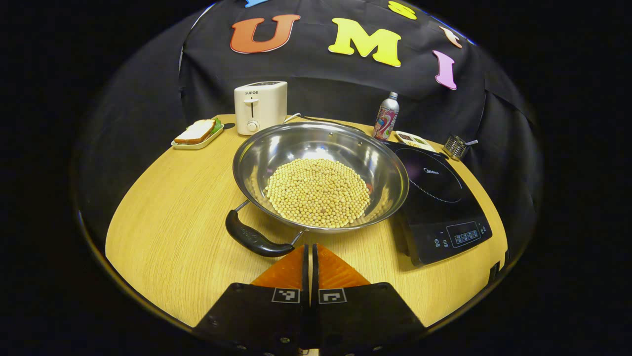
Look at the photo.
**Estimate the camera's range to pixel [200, 140]. Report lengths in mm. Digits only.**
303

**Distance of pixel [337, 87] from the lens in mm? Digits only.**
551

**Camera distance of pixel [255, 170] in mm? Digits only.**
224

